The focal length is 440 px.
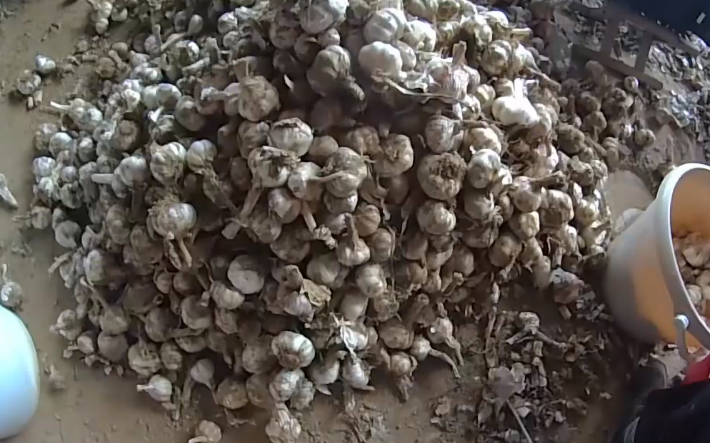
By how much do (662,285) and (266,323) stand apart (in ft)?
1.922

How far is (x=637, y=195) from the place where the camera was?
834 millimetres

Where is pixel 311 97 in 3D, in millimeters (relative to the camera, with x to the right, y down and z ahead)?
(-55, -154, 532)

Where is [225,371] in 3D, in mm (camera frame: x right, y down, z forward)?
(-213, 245, 671)

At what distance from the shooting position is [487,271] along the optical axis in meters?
0.679

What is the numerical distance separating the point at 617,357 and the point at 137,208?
2.854 feet

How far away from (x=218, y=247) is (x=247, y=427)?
0.962 ft

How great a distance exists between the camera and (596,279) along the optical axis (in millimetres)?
738

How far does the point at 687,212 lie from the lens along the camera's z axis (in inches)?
26.65

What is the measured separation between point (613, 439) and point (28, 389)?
107.0 centimetres

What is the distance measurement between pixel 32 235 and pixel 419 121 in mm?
777

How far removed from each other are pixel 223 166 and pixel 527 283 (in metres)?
0.547

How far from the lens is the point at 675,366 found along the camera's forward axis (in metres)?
0.687

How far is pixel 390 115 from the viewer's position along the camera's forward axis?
561 millimetres

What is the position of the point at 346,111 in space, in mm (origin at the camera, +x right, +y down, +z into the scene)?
(-11, -136, 530)

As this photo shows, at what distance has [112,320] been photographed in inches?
24.35

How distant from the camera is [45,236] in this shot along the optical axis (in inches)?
28.88

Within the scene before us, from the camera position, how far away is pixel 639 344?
2.340 ft
